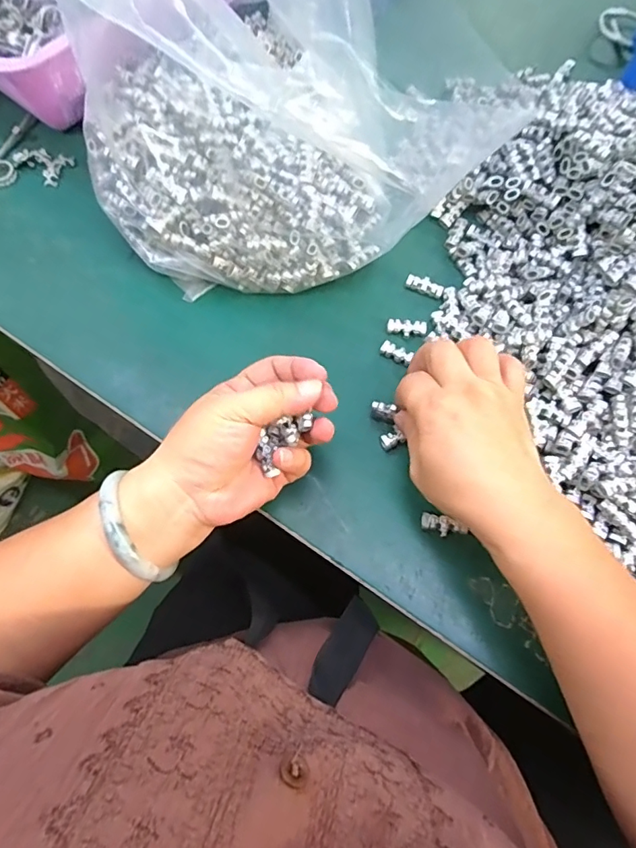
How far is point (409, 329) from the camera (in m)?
0.373
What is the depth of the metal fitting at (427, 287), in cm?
39.1
